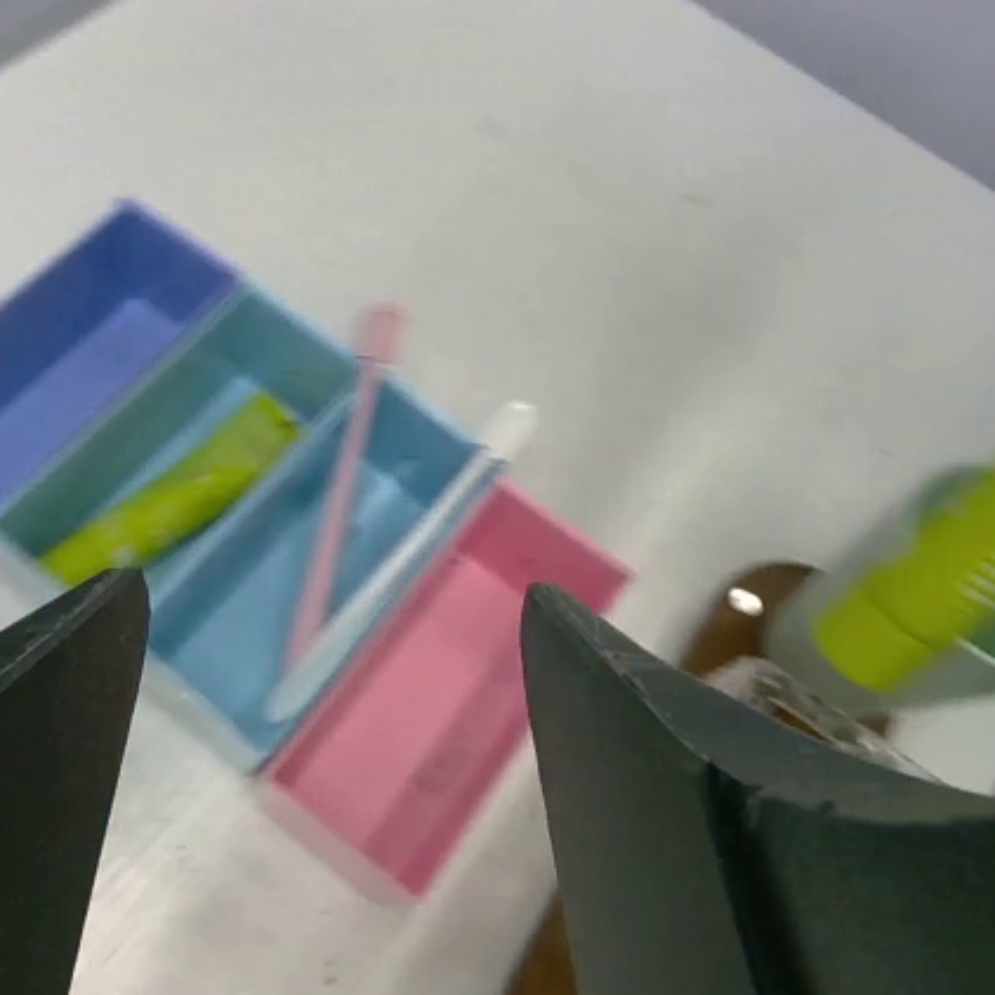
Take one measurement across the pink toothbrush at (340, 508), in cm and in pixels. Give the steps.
True size ≈ 15.7 cm
Opposite edges: (310, 644), (386, 304)
Size in the image = √((386 − 310)² + (644 − 304)²) = 348 px
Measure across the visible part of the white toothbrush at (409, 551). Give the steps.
True size ≈ 18.0 cm
Opposite edges: (273, 719), (529, 405)
Size in the image = √((529 − 273)² + (719 − 405)²) = 405 px
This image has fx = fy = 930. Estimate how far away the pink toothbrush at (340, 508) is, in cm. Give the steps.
Depth = focal length × true size ÷ size in the image = 930 × 15.7 ÷ 348 = 42.0 cm
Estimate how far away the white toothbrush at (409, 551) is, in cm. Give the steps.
Depth = focal length × true size ÷ size in the image = 930 × 18.0 ÷ 405 = 41.3 cm
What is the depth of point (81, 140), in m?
0.556
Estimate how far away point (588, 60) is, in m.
0.660
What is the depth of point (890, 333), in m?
0.590
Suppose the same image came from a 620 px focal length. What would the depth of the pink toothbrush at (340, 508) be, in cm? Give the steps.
Depth = focal length × true size ÷ size in the image = 620 × 15.7 ÷ 348 = 28.0 cm
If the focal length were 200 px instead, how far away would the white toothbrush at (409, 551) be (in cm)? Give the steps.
Depth = focal length × true size ÷ size in the image = 200 × 18.0 ÷ 405 = 8.9 cm
